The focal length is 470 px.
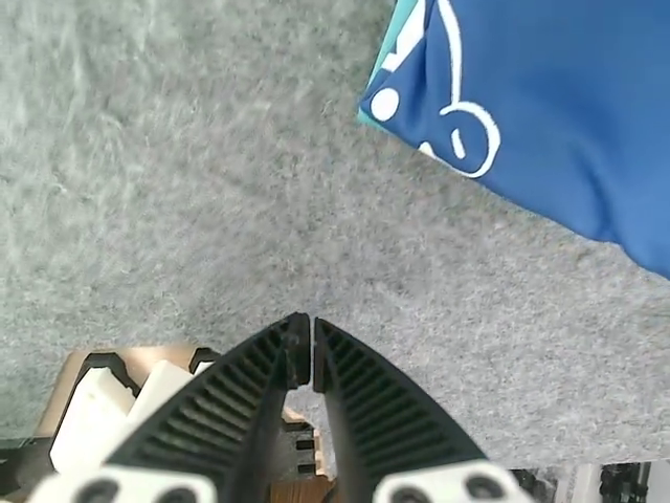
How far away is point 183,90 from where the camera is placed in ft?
0.657

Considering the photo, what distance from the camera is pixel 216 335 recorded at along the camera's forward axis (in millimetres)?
244

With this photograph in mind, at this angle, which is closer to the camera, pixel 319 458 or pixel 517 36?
pixel 517 36

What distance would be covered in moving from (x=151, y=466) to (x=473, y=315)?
19.7cm

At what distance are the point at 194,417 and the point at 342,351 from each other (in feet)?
0.133

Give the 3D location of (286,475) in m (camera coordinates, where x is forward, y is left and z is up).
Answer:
(0.273, 0.026, -0.130)

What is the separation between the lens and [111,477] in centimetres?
7.3

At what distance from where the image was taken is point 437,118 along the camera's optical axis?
17.4 cm

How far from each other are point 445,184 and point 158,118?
13.1cm

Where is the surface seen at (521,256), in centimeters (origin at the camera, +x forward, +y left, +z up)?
(23.6, -9.4, -0.4)

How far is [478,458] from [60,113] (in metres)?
0.207

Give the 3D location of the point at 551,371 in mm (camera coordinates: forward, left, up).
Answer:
(261, -120, -68)

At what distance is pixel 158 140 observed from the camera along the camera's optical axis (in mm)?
208

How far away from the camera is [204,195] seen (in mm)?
217

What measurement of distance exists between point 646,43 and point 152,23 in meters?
0.180

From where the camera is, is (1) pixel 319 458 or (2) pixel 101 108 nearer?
(2) pixel 101 108

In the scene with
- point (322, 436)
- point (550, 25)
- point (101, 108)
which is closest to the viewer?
point (550, 25)

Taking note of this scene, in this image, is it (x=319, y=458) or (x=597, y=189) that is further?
(x=319, y=458)

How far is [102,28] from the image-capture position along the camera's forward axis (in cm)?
19.1

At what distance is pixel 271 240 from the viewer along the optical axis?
0.227 meters

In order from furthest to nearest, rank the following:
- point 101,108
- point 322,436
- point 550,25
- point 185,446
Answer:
point 322,436 > point 101,108 > point 550,25 > point 185,446

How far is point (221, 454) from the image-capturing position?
8.3cm

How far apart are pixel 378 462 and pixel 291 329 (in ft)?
0.166
